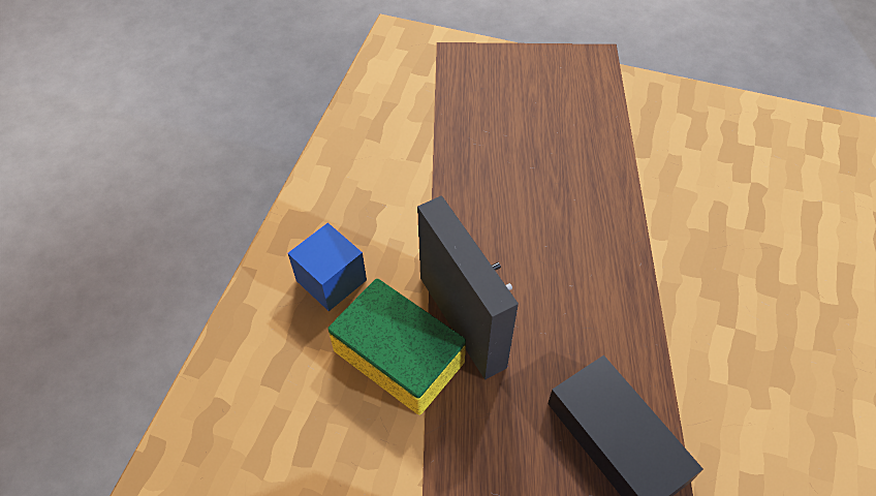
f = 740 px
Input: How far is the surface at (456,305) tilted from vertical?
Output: 0 degrees
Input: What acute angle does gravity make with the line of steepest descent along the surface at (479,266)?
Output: 90 degrees
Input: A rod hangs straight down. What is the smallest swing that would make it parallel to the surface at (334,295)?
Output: 0 degrees
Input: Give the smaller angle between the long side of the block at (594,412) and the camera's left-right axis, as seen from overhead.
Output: 56 degrees
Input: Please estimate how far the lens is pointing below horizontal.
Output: 56 degrees
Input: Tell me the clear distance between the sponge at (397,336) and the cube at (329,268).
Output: 2.4 cm
